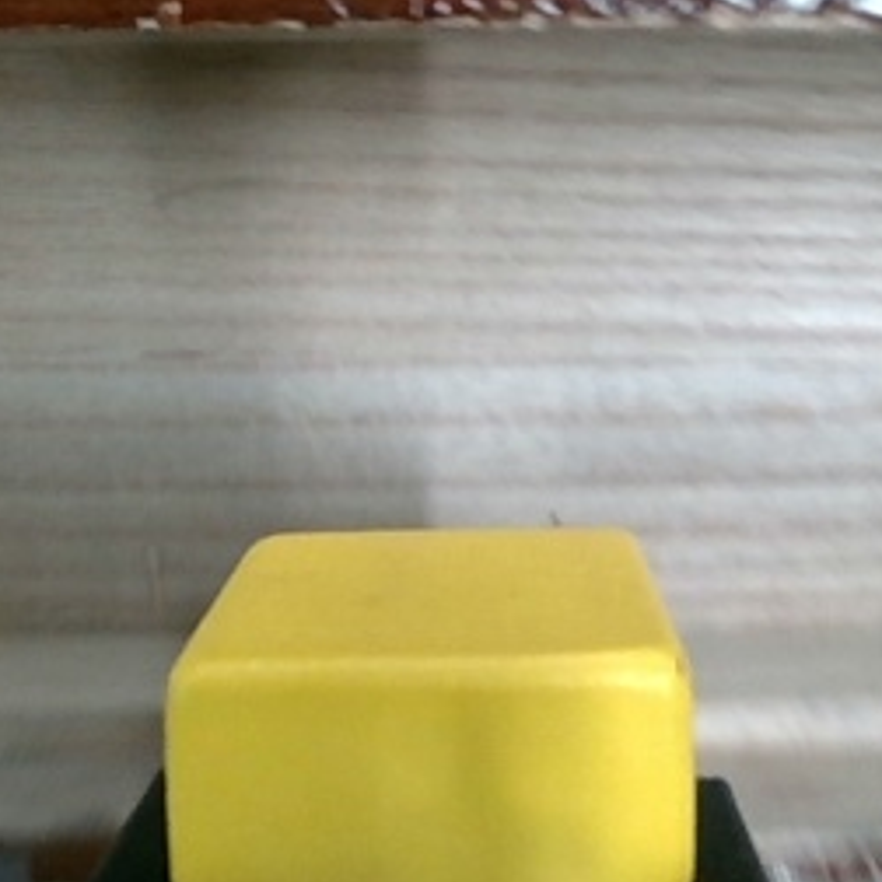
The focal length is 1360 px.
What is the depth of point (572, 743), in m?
0.129
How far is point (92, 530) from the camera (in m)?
0.265
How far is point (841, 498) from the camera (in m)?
0.273
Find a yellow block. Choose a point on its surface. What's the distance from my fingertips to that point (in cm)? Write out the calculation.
Where the fingertips would meet: at (455, 848), depth ≈ 16.4 cm
Yellow block: at (432, 726), depth ≈ 12.8 cm
Ahead = object depth − fingertip depth = 12.8 − 16.4 = -3.6 cm
Right of the fingertips ≈ 0.0 cm
Down from the fingertips ≈ -2.5 cm
Total distance = √(ahead² + right² + down²) = √((-3.6)² + 0.0² + (-2.5)²) = 4.4 cm
